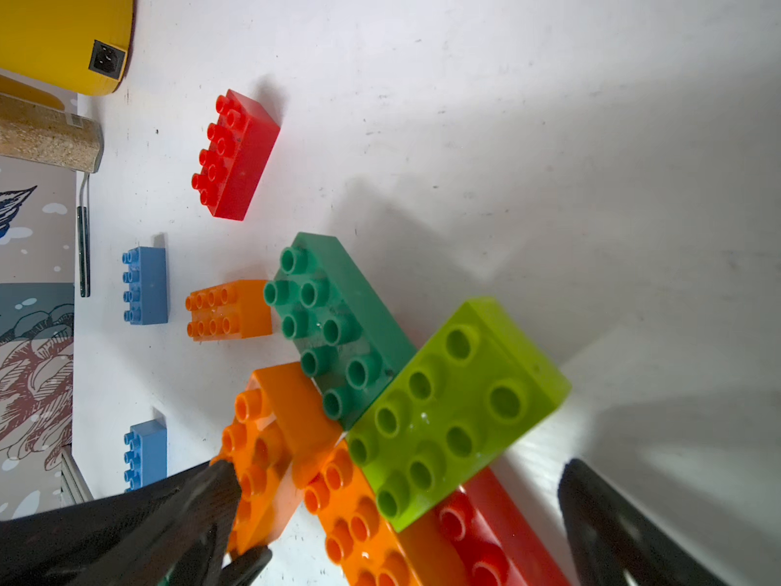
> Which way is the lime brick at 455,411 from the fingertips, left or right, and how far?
14 mm right
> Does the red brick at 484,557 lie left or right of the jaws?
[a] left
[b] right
[b] right
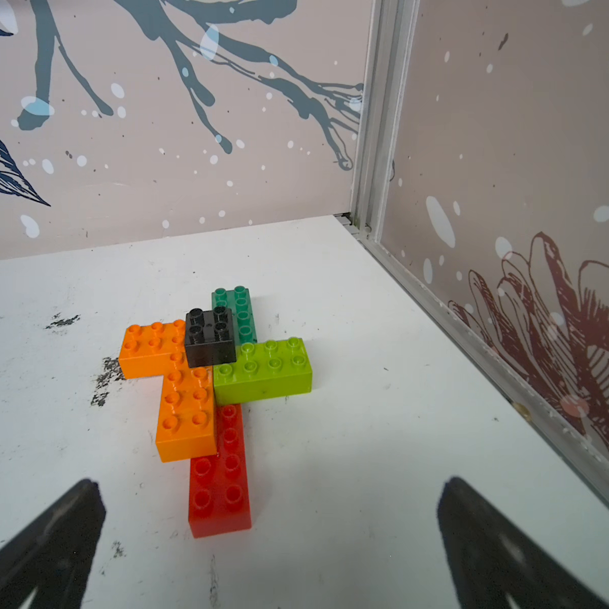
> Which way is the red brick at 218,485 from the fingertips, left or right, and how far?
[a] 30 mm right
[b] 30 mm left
[b] 30 mm left
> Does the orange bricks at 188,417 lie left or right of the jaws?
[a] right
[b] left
[b] left
